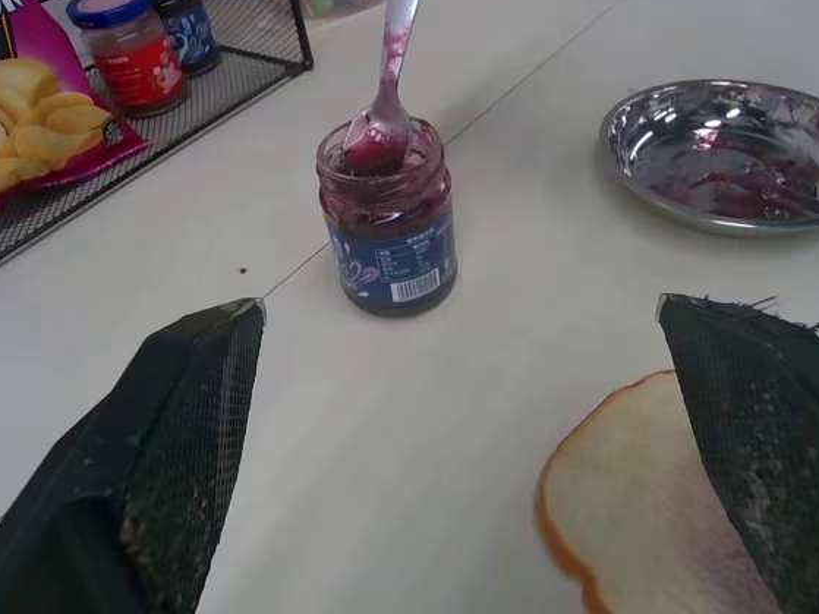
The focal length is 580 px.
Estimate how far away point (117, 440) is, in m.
0.06
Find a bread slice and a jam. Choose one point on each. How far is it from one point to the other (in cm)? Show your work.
Bread slice: pixel (636, 525), depth ≈ 18.3 cm
Jam: pixel (388, 219), depth ≈ 23.0 cm
Offset in the image plane ≈ 12.9 cm
Depth offset = 23.0 − 18.3 = 4.7 cm
Distance = √(offset in the image plane² + depth offset²) = √(12.9² + 4.7²) = 13.7 cm
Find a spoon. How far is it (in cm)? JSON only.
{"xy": [378, 134], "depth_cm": 23.4}
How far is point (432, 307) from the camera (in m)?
0.27
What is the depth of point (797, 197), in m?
0.30
